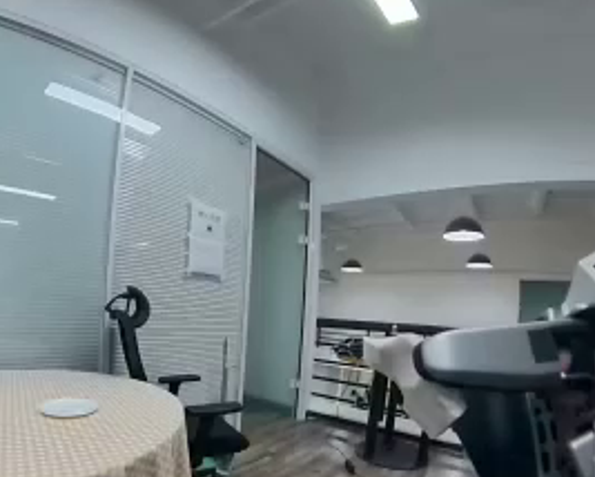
Question: At what distance from the camera does pixel (426,241) appear?
Answer: 5.20 m

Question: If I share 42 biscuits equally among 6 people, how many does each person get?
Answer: Each person gets 7 biscuits.

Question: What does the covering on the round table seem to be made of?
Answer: Patterned fabric, by the look of it.

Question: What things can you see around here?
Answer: I can see a round table with a cloth and a plate, a black office chair, glass partitions with blinds, a railing, hanging lamps and part of some grey and black equipment.

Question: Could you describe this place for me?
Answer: This looks like an office with glass partitions, blinds and a wood-look floor. A covered round table and a black office chair are on the left, while grey and black machinery takes up the lower right. Behind it there is a dark railing, with dome-shaped lamps hanging in the space beyond.

Question: pixel (219,304) further from lens than pixel (272,404)
(yes/no)
Answer: no

